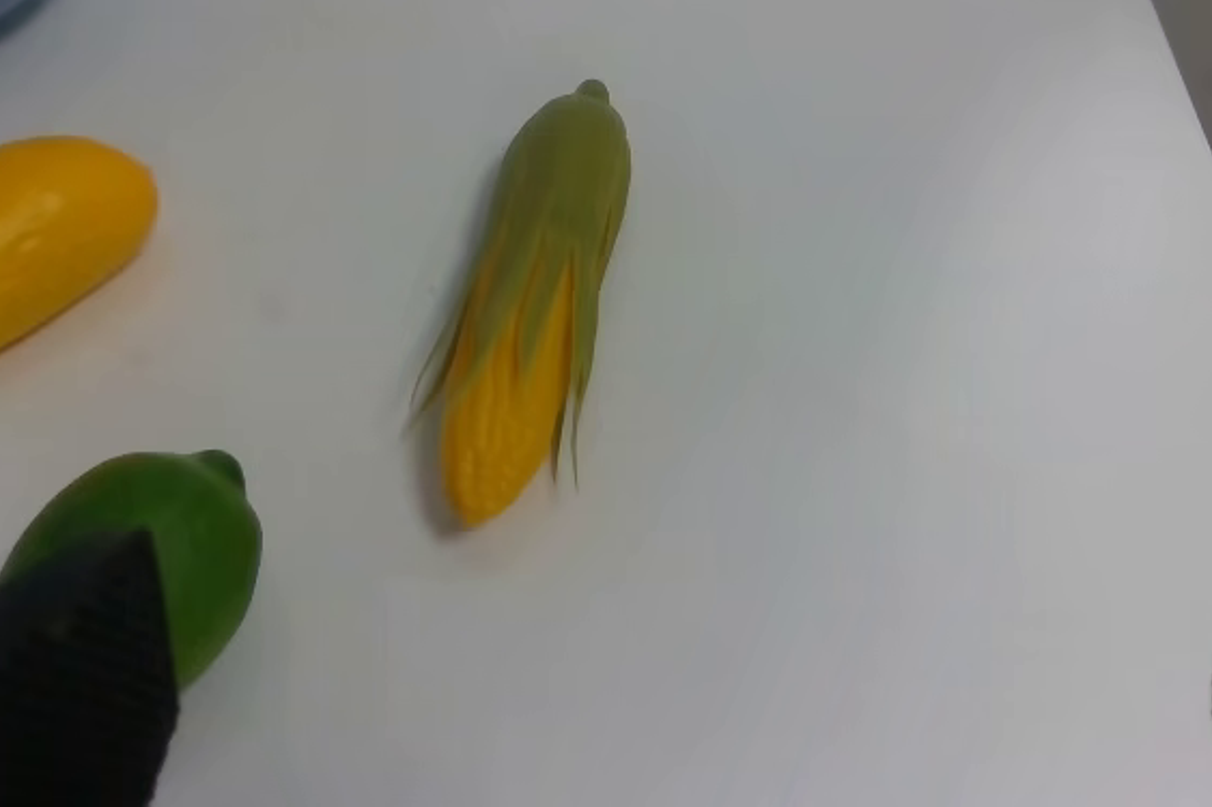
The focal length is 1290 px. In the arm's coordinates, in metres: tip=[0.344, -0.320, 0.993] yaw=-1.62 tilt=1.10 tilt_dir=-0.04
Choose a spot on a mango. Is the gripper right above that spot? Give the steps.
Mango: pixel (50, 237)
Going straight down, the gripper lands: below the picture
Offset right in the picture ≈ -0.213 m
Offset up in the picture ≈ 0.245 m
Picture right, in the arm's axes = (cos(yaw), sin(yaw)) = (cos(-1.62), sin(-1.62)) = (-0.049, -0.999)
Picture up, in the arm's axes = (-sin(yaw), cos(yaw)) = (0.999, -0.049)
Move = offset right × picture right + offset up × picture up = -0.213 × (-0.049, -0.999) + 0.245 × (0.999, -0.049) = (0.255, 0.201) m
Target = tip + move = (0.344, -0.320) + (0.255, 0.201) = (0.599, -0.119) m
Length of the move = √(0.255² + 0.201²) = 0.325 m
Lined up (within 0.02 m)? 0.325 ≥ 0.02, so no
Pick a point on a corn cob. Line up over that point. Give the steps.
Corn cob: pixel (528, 302)
Going straight down, the gripper lands: below the picture
Offset right in the picture ≈ -0.054 m
Offset up in the picture ≈ 0.219 m
Picture right, in the arm's axes = (cos(yaw), sin(yaw)) = (cos(-1.62), sin(-1.62)) = (-0.049, -0.999)
Picture up, in the arm's axes = (-sin(yaw), cos(yaw)) = (0.999, -0.049)
Move = offset right × picture right + offset up × picture up = -0.054 × (-0.049, -0.999) + 0.219 × (0.999, -0.049) = (0.221, 0.043) m
Target = tip + move = (0.344, -0.320) + (0.221, 0.043) = (0.565, -0.277) m
Length of the move = √(0.221² + 0.043²) = 0.225 m
Lined up before moving (within 0.02 m)? 0.225 ≥ 0.02, so no
